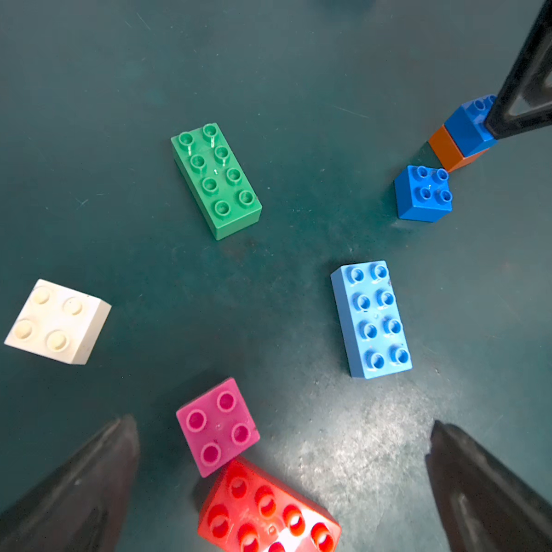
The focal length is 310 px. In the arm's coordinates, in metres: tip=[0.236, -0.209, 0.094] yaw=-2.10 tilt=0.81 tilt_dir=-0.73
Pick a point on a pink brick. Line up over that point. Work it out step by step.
Pink brick: at (215, 420)
Where the gripper would land: (254, 415)
Gap right in the picture ≈ -0.021 m
Gap up in the picture ≈ 0.000 m
Picture right, in the arm's axes = (cos(yaw), sin(yaw)) = (cos(-2.10), sin(-2.10)) = (-0.505, -0.863)
Picture up, in the arm's axes = (-sin(yaw), cos(yaw)) = (0.863, -0.505)
Move = gap right * picture right + gap up * picture up = -0.021 * (-0.505, -0.863) + 0.000 * (0.863, -0.505) = (0.011, 0.018) m
New position = tip + move = (0.236, -0.209) + (0.011, 0.018) = (0.247, -0.191) m
Length of the move = sqrt(0.011^2 + 0.018^2) = 0.021 m
Lined up before moving (within 0.02 m)? 0.021 >= 0.02, so no
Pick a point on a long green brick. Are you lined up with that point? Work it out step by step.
Long green brick: at (228, 202)
Where the gripper would land: (254, 415)
Gap right in the picture ≈ -0.020 m
Gap up in the picture ≈ 0.112 m
Picture right, in the arm's axes = (cos(yaw), sin(yaw)) = (cos(-2.10), sin(-2.10)) = (-0.505, -0.863)
Picture up, in the arm's axes = (-sin(yaw), cos(yaw)) = (0.863, -0.505)
Move = gap right * picture right + gap up * picture up = -0.020 * (-0.505, -0.863) + 0.112 * (0.863, -0.505) = (0.107, -0.039) m
New position = tip + move = (0.236, -0.209) + (0.107, -0.039) = (0.343, -0.248) m
Length of the move = sqrt(0.107^2 + (-0.039)^2) = 0.114 m
Lined up (within 0.02 m)? 0.114 >= 0.02, so no
